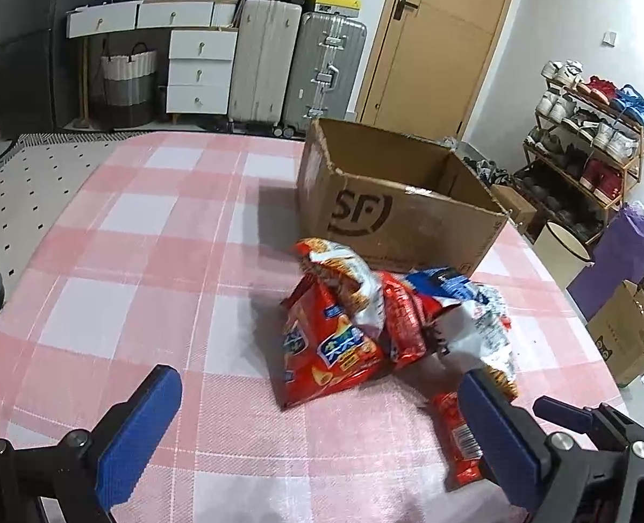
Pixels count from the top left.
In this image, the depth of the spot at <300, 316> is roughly 22 cm.
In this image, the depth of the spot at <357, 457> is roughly 20 cm.
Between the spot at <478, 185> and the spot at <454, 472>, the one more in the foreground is the spot at <454, 472>.
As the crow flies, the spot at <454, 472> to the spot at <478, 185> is 31 cm.
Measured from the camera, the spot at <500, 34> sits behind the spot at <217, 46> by 55 cm.
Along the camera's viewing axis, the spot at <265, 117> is 167 cm out.
